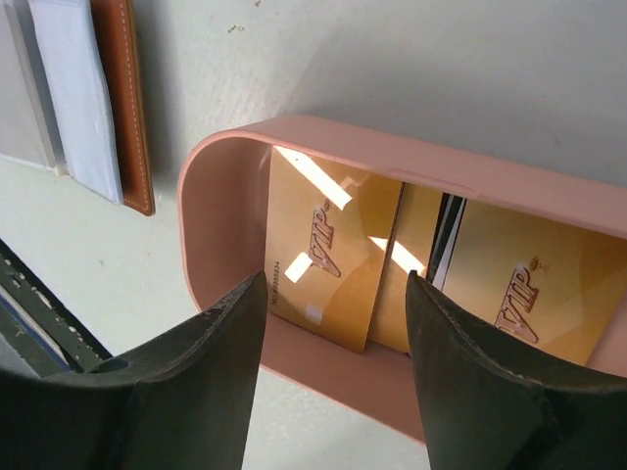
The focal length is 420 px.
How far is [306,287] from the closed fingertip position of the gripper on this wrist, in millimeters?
42

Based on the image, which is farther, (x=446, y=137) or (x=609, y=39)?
(x=446, y=137)

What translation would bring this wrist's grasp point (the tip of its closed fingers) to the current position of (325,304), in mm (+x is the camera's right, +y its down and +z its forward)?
(-2, 14, 38)

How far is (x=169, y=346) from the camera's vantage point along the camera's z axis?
0.09 m

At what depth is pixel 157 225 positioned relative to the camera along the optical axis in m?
0.25

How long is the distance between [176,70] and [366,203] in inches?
4.43

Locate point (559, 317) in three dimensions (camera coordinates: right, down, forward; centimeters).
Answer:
(8.5, 2.9, 14.1)

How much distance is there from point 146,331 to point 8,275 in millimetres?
171

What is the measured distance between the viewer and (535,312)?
0.473ft

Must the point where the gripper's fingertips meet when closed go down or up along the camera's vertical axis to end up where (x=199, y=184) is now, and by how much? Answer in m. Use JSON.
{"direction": "up", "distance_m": 0.036}

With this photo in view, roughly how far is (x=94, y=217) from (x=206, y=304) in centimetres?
13.9

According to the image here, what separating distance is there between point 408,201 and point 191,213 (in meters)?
0.08

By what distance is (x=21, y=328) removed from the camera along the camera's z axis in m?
0.41

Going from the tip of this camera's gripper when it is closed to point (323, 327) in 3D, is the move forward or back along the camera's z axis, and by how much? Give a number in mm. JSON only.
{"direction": "forward", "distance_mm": 43}

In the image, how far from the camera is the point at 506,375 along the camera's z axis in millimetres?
64

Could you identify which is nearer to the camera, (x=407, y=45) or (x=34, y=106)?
(x=407, y=45)

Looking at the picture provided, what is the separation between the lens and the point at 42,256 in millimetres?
340

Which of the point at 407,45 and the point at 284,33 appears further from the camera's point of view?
the point at 284,33

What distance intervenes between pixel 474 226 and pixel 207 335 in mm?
97

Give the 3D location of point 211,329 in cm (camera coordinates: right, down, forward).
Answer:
(-2.3, 2.1, 9.5)

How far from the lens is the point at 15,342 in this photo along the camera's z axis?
42.9 centimetres

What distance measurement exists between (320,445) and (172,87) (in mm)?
218

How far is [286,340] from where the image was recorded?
19.3cm

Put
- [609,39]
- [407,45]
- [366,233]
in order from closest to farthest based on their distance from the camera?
[609,39]
[407,45]
[366,233]

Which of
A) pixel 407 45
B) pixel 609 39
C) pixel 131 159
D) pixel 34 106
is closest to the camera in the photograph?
pixel 609 39

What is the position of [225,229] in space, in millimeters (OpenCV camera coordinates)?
(-38, -2, 188)

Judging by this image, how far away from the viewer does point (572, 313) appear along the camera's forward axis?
13.8 cm
